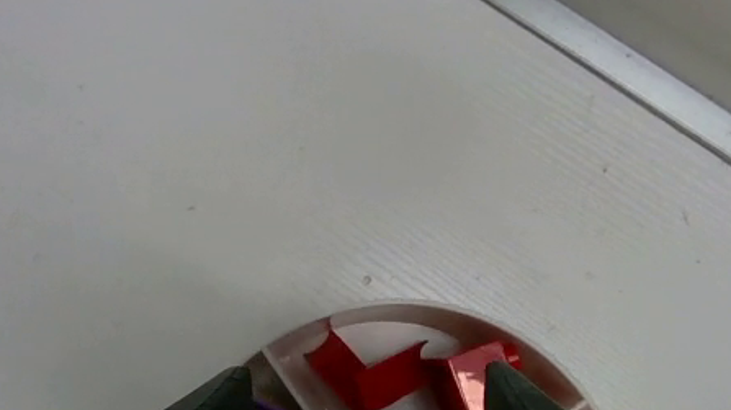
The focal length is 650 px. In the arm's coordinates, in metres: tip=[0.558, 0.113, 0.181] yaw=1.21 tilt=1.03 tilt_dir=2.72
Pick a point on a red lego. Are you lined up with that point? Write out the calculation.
Red lego: at (458, 376)
Going straight down, the gripper lands at: (357, 383)
Error right in the picture ≈ 0.031 m
Error up in the picture ≈ 0.002 m
Picture right, in the arm's axes = (cos(yaw), sin(yaw)) = (cos(1.21), sin(1.21)) = (0.353, 0.936)
Picture up, in the arm's axes = (-sin(yaw), cos(yaw)) = (-0.936, 0.353)
Move = error right × picture right + error up × picture up = 0.031 × (0.353, 0.936) + 0.002 × (-0.936, 0.353) = (0.009, 0.030) m
Goal = tip + move = (0.558, 0.113) + (0.009, 0.030) = (0.567, 0.143) m
Length of the move = √(0.009² + 0.030²) = 0.031 m
Lined up (within 0.02 m)? 0.031 ≥ 0.02, so no
